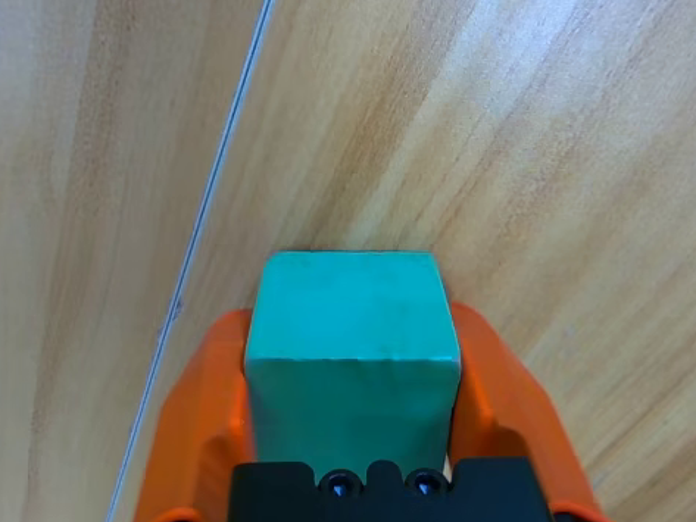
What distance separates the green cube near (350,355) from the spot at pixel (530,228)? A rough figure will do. approx 6 cm
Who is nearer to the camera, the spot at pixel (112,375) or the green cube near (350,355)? Should be the green cube near (350,355).
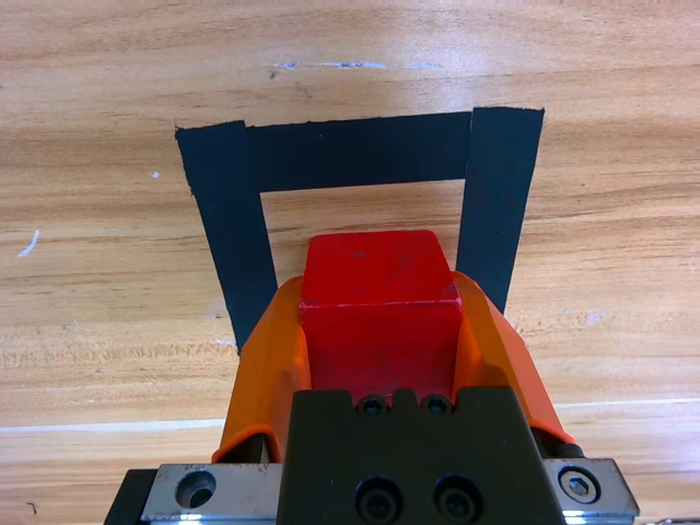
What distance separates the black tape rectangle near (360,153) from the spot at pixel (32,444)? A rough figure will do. approx 21 cm
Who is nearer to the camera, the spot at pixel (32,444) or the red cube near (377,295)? Should be the red cube near (377,295).
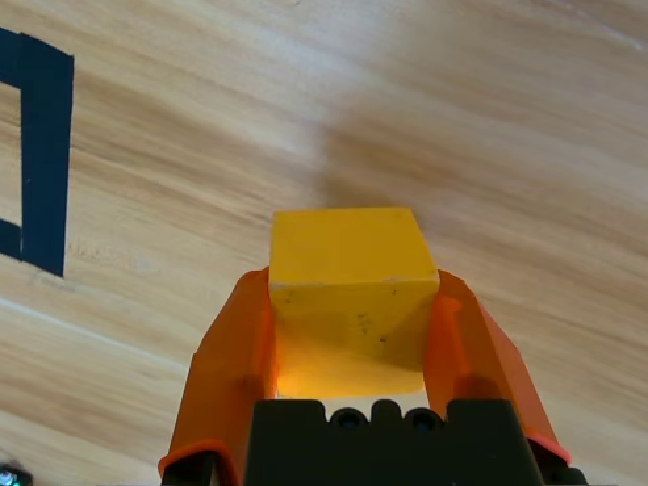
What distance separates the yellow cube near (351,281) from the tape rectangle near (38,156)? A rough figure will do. approx 15 cm
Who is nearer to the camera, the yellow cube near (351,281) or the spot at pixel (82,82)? Should be the yellow cube near (351,281).
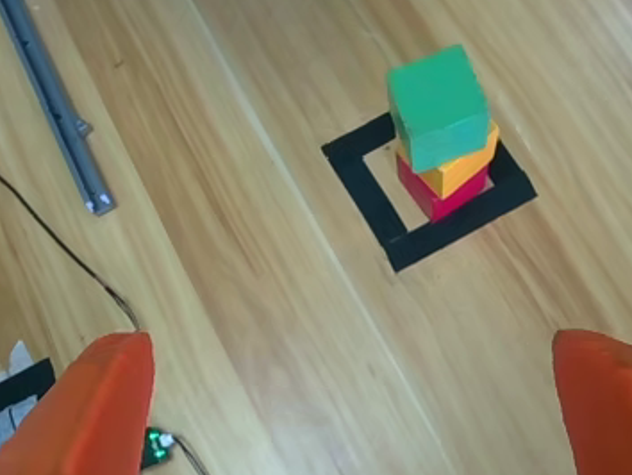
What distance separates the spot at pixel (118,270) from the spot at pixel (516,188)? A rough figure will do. approx 27 cm
